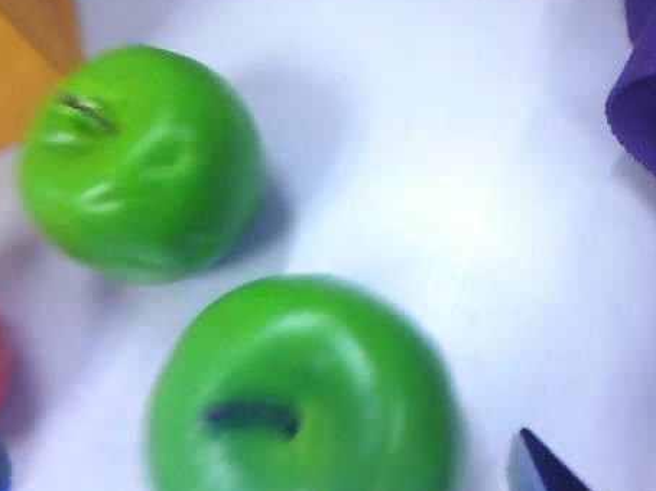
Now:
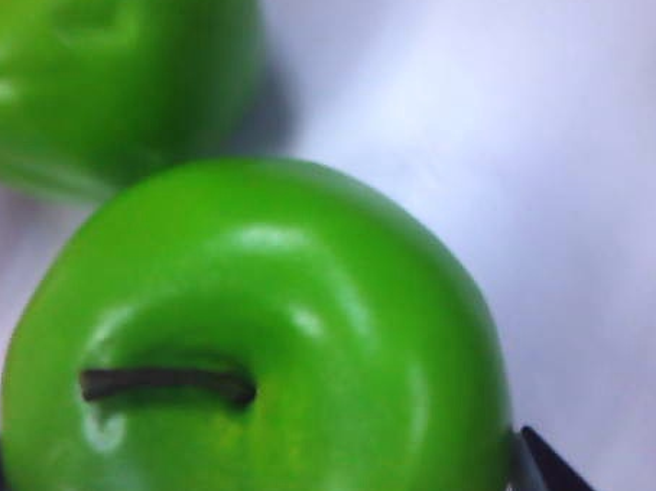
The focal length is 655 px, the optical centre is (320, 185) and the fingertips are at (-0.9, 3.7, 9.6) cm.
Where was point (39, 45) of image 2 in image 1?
[133, 178]
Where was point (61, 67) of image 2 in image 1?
[146, 189]
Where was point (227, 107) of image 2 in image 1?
[246, 205]
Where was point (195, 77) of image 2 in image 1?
[225, 186]
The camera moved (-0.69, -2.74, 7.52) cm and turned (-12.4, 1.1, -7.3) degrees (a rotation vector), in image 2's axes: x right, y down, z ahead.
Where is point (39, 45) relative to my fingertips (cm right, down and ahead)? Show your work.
In image 1: (133, 178)
Lens distortion: small
With the camera's turn undone = (133, 178) rotated by (12.4, -1.1, 7.3) degrees = (125, 8)
Parallax in x = 125 - 39 = 86 px
Pixels from centre = 125 - 320 = -195 px
Depth = (focal length * move right - pixels from centre * move ahead) / parallax = (655 * (-0.69) - (-195) * 7.52) / 86 = (-451.95 - (-1466.4)) / 86 = 1014.45 / 86 = 11.8 cm
Right of the camera = (x - centre x) * depth / focal length = (39 - 320) * 11.8 / 655 = -5.1 cm
Down from the camera = (y - centre y) * depth / focal length = (45 - 185) * 11.8 / 655 = -2.5 cm
Offset = (right, down, depth) - fingertips = (-5.1, -2.5, 11.8) - (-0.9, 3.7, 9.6) = (-4.2, -6.2, 2.2) cm
Would closing now pinch that exact spot? no
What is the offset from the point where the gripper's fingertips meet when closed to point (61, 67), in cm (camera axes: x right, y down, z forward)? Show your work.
In image 1: (146, 189)
Lens distortion: small
With the camera's turn undone = (146, 189) rotated by (12.4, -1.1, 7.3) degrees = (138, 21)
Parallax in x = 138 - 61 = 77 px
Pixels from centre = 138 - 320 = -182 px
Depth = (focal length * move right - pixels from centre * move ahead) / parallax = (655 * (-0.69) - (-182) * 7.52) / 77 = (-451.95 - (-1368.64)) / 77 = 916.69 / 77 = 11.9 cm
Right of the camera = (x - centre x) * depth / focal length = (61 - 320) * 11.9 / 655 = -4.7 cm
Down from the camera = (y - centre y) * depth / focal length = (67 - 185) * 11.9 / 655 = -2.1 cm
Offset = (right, down, depth) - fingertips = (-4.7, -2.1, 11.9) - (-0.9, 3.7, 9.6) = (-3.8, -5.8, 2.3) cm
Would closing now pinch that exact spot? no
